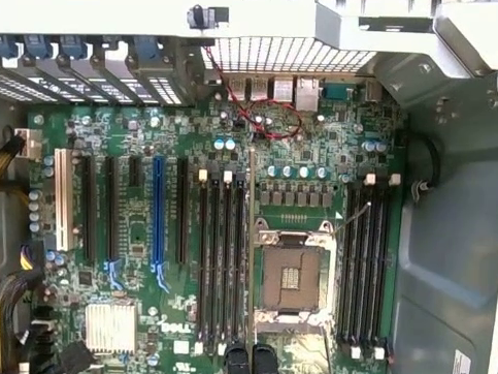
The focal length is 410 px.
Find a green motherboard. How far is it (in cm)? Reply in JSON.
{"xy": [196, 234], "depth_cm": 35.4}
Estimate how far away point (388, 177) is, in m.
0.331
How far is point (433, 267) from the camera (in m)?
0.291
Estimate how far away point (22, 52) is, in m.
0.232
